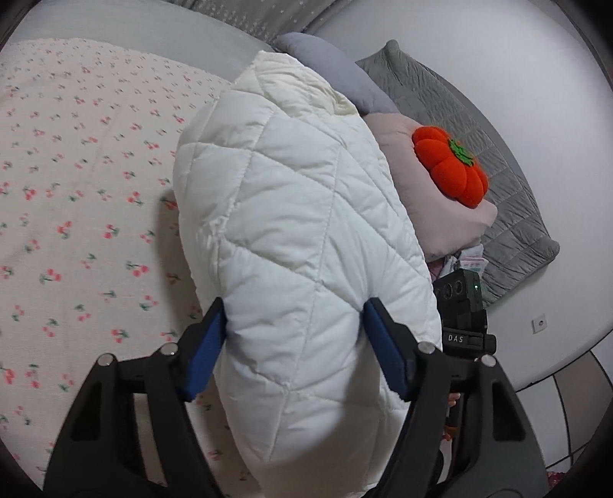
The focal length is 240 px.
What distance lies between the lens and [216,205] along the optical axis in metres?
0.114

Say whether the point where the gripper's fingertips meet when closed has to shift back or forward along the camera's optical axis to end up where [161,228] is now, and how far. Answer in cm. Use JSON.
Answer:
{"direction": "forward", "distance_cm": 6.2}

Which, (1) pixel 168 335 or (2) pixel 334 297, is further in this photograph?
(1) pixel 168 335

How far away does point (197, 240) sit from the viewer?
0.117 meters

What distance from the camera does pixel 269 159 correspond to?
11.9 centimetres

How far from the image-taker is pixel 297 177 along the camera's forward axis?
0.388 feet

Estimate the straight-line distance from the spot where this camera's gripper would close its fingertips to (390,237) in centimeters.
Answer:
6.8

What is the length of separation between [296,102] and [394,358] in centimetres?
15.5

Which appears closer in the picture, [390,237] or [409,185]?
[390,237]

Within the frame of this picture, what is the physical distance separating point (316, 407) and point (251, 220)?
94 mm

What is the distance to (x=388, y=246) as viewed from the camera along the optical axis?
5.14 inches

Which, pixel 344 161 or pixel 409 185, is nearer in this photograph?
pixel 344 161

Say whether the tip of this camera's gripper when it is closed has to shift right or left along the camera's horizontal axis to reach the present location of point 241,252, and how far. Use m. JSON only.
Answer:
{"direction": "left", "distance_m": 0.026}

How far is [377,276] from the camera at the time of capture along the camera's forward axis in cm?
12.1

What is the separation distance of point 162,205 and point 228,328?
0.536 feet

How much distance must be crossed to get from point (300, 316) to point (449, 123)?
1.371 metres

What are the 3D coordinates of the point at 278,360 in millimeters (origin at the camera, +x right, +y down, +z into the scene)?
(-8, 50, 93)

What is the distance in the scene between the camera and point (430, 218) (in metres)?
0.623

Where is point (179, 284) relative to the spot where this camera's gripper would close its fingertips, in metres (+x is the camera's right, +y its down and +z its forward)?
(-0.102, -0.001, 0.054)

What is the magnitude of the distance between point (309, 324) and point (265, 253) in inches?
1.48

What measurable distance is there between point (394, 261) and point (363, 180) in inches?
2.03

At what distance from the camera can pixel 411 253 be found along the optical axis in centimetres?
14.0

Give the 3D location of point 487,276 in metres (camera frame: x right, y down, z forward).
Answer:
(0.877, 0.143, 0.818)

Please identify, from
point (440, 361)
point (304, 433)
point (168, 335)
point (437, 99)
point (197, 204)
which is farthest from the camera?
point (437, 99)

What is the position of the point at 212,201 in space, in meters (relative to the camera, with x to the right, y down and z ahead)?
(-0.044, -0.022, 0.115)

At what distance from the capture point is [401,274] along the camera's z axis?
13.1 centimetres

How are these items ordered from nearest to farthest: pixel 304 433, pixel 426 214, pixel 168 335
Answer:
1. pixel 304 433
2. pixel 168 335
3. pixel 426 214
